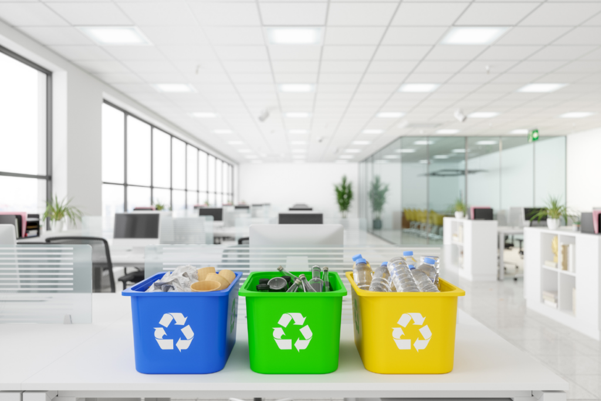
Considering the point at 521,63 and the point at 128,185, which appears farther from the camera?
the point at 128,185

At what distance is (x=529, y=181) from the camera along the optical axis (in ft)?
31.0

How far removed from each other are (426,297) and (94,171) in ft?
17.9

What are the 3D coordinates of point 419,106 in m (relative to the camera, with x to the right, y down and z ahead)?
(2.04, -1.60, 6.34)

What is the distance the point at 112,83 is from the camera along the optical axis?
17.5ft

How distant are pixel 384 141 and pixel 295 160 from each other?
5355 millimetres

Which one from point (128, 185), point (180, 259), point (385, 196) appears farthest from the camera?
point (385, 196)

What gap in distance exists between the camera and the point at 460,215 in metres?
6.30

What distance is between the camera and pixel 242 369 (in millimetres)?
988

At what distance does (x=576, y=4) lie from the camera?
308 cm

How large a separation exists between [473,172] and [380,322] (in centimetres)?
942

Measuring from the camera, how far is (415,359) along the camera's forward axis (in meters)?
0.94

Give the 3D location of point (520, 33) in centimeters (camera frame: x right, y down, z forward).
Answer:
(215, -163, 363)

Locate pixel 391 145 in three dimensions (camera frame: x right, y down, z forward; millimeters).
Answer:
(2559, -1557, 10500)

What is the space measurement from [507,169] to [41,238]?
32.0ft

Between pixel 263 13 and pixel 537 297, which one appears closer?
pixel 263 13

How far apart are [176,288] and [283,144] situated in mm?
9724

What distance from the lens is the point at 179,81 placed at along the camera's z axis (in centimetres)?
516

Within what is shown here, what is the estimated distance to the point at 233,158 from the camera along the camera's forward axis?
13.9 meters

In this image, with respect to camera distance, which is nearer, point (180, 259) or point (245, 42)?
point (180, 259)

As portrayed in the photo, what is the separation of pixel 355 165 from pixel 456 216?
32.2 feet

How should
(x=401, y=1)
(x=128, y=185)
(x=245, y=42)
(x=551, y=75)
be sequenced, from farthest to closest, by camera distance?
(x=128, y=185) > (x=551, y=75) > (x=245, y=42) > (x=401, y=1)

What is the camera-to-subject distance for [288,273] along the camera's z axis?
3.79 feet
